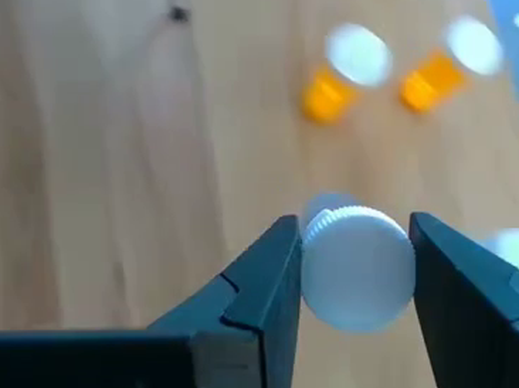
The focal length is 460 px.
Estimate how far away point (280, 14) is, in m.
0.260
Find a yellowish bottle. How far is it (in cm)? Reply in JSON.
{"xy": [467, 57], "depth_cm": 21.2}
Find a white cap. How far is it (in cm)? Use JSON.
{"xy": [356, 247], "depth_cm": 9.6}
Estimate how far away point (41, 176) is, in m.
0.339
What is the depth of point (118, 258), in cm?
33.9
